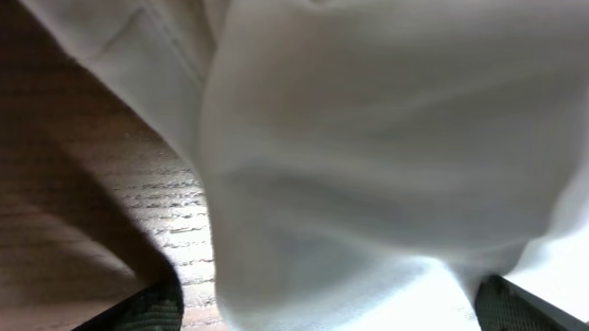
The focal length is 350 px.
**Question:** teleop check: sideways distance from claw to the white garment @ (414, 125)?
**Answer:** right 2.0cm

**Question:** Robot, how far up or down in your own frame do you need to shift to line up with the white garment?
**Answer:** up 4.8cm

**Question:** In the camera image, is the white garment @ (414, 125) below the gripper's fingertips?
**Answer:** no

